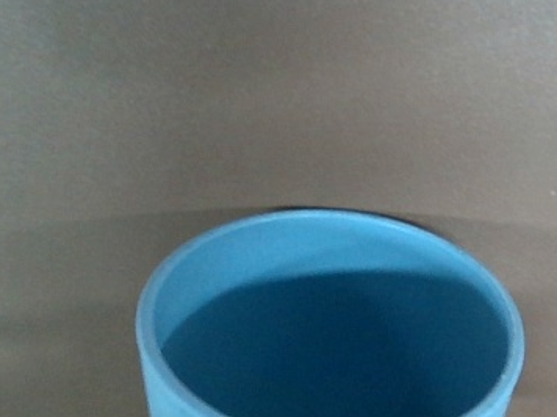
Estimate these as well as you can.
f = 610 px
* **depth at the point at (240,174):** 15.0 centimeters
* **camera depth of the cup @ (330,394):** 17.2 centimeters
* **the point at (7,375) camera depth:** 18.2 centimeters
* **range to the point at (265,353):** 16.6 centimeters
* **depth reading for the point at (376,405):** 16.8 centimeters
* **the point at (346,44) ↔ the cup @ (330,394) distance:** 9.7 centimeters
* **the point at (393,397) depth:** 16.4 centimeters
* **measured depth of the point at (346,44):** 13.6 centimeters
